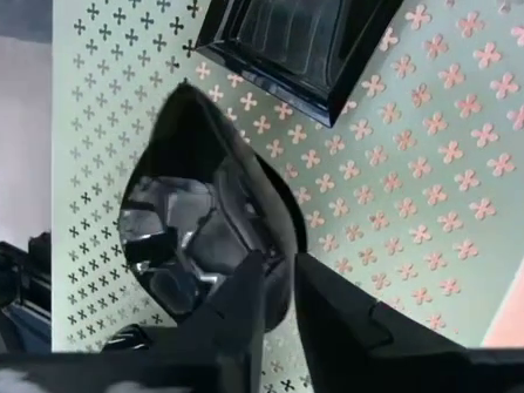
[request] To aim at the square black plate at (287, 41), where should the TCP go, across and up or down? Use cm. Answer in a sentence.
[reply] Jog 0.3 cm to the right and 6.4 cm up.
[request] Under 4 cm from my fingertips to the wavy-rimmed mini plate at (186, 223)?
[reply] no
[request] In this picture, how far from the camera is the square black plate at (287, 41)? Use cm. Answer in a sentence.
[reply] The camera is 13.8 cm from the square black plate at (287, 41).
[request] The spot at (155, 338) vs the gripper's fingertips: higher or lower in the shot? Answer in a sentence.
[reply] In the shot, the spot at (155, 338) appears lower than the gripper's fingertips.
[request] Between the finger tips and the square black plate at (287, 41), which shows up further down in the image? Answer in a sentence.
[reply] The finger tips are further down in the image.
